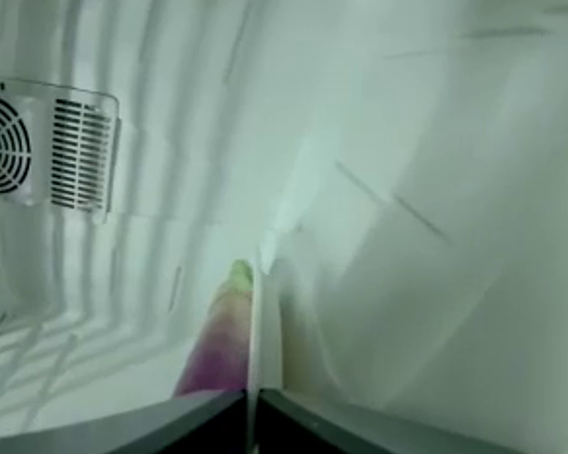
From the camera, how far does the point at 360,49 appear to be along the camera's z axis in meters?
0.173

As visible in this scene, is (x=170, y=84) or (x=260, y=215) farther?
(x=260, y=215)

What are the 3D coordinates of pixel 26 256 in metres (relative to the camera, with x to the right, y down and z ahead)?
(-0.246, 0.024, 0.223)

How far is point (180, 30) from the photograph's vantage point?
17.3 centimetres

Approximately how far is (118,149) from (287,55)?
0.461 ft

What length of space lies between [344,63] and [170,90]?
0.391 feet

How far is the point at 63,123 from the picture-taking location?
0.604ft

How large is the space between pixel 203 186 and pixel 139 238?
2.98 inches

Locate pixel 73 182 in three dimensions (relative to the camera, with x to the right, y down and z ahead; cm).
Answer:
(-16.9, -3.9, 20.5)

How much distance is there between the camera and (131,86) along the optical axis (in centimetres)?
18.4

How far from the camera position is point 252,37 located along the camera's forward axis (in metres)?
0.181

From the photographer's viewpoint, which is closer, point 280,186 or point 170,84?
point 170,84

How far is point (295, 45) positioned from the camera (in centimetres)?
18.5

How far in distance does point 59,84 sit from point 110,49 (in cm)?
4.7

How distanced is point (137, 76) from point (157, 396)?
10.45 inches

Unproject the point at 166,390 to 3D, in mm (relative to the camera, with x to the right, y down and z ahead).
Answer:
(-108, 152, 236)

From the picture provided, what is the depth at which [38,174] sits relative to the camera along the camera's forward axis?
0.193 m

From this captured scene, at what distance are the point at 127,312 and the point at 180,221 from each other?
12.4 centimetres

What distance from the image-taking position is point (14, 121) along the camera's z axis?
0.552ft

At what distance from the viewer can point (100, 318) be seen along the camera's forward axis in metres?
0.267
